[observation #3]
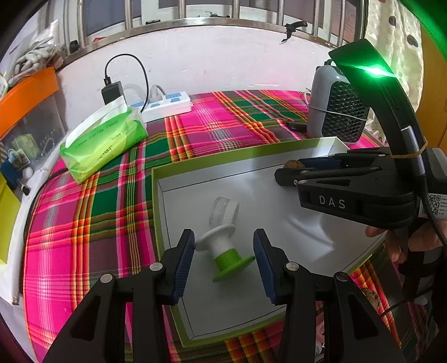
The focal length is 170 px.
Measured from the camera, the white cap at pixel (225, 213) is 13.0 cm away.
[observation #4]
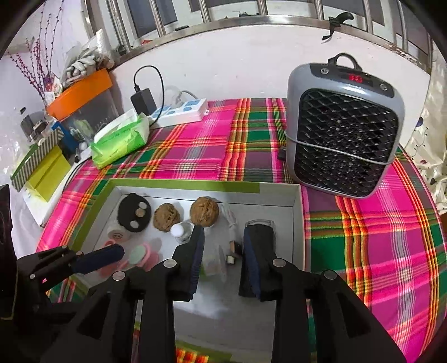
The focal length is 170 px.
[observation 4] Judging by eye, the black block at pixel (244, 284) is 12.1 cm from the camera.
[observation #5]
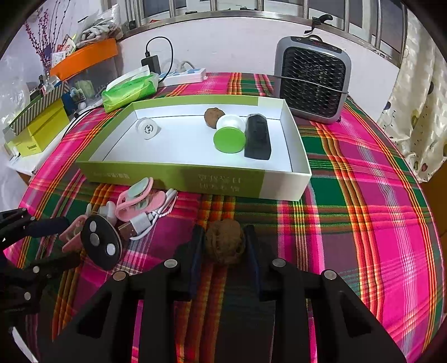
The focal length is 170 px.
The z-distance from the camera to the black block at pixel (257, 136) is 17.0 cm.
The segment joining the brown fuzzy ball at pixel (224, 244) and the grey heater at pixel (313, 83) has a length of 23.7 cm.
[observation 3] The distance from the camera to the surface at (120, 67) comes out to 29.7 cm.
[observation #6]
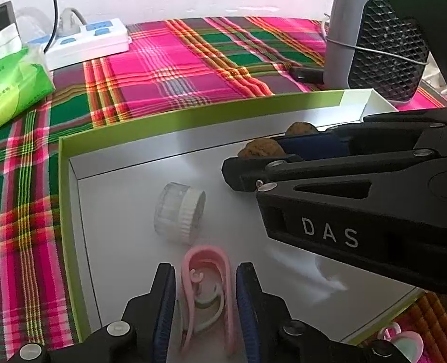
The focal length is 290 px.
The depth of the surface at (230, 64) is 29.9 cm.
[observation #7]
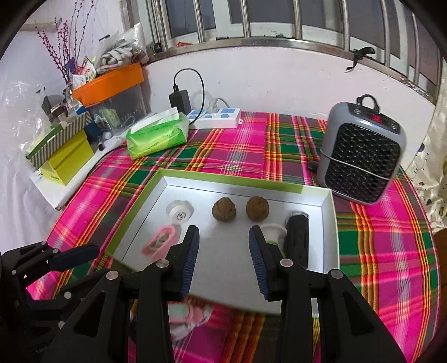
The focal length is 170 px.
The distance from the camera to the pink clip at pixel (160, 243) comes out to 17.8 cm.
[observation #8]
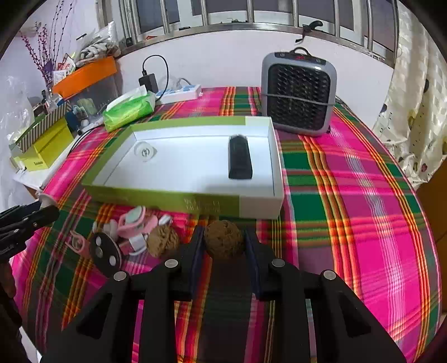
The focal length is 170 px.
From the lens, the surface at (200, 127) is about 25.4 cm away.
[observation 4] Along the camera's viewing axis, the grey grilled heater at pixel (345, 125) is 10.5 cm out.
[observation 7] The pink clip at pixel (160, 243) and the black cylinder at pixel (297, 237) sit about 14.9 cm from each other.
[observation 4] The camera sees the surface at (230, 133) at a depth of 28.7 cm.
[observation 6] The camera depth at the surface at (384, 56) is 22.3 cm.
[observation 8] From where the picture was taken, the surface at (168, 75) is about 47.9 cm away.
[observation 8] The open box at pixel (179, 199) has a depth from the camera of 15.4 cm.
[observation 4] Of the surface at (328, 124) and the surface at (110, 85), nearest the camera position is the surface at (328, 124).
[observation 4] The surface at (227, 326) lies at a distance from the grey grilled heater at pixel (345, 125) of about 18.7 cm.
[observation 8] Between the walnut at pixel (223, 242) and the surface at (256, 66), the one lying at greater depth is the surface at (256, 66).
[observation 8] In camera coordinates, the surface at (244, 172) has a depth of 18.8 cm.
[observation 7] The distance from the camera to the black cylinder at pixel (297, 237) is 16.0 cm.
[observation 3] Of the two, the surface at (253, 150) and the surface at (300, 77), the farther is the surface at (300, 77).
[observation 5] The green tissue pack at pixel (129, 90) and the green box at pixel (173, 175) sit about 31.6 cm from each other.
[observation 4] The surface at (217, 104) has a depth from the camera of 38.9 cm.
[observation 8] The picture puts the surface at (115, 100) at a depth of 32.2 cm.
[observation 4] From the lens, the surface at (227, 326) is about 10.6 cm away.
